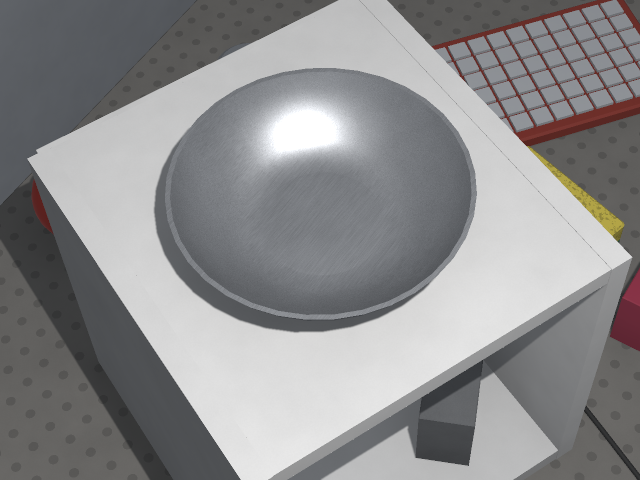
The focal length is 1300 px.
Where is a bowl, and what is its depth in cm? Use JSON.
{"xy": [320, 194], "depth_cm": 78.1}
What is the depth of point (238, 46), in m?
1.027
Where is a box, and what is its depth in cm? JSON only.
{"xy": [450, 419], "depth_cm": 89.8}
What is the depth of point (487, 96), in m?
1.143
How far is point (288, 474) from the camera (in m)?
0.695
